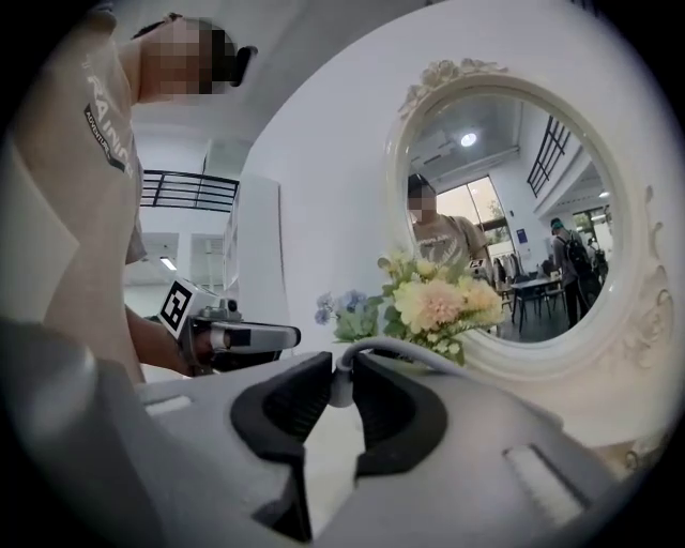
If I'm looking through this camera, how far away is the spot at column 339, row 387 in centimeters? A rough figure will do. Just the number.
10

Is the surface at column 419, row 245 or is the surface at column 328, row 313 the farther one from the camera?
surface at column 328, row 313

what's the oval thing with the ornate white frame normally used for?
It's a mirror, used for looking at your reflection.

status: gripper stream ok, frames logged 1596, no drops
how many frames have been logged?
1596 frames

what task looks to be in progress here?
A grey cable-like item is being handled with the gripper in front of the mirror, though the end goal isn't clear.

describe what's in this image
A wrist-style fisheye view shows black gripper jaws at a grey cable-like item, with flowers and an ornate white oval mirror behind and a person in a printed T-shirt on the left next to another gripper device with a black and white marker.

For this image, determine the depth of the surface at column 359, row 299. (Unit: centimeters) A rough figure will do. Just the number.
38

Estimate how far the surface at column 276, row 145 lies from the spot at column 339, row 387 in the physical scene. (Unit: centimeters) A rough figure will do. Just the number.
174

